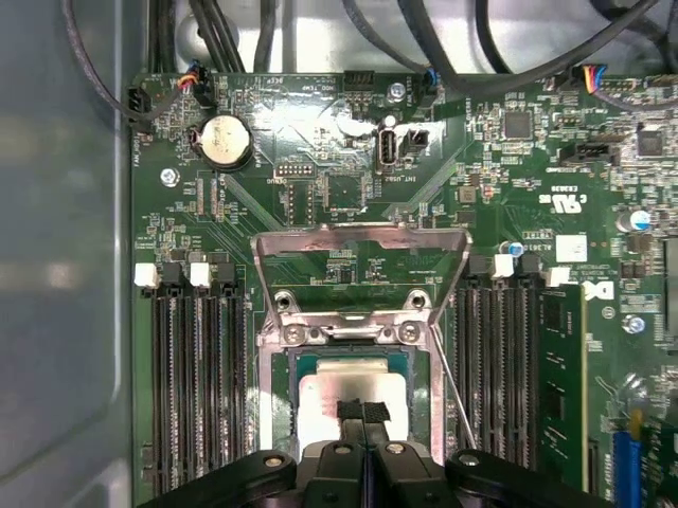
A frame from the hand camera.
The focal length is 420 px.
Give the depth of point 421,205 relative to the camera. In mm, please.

178

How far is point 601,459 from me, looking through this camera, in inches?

7.0

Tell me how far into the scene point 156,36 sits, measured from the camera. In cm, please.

19.0

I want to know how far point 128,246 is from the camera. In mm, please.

174

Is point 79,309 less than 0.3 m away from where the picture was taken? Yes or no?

yes

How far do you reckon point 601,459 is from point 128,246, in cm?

22.1

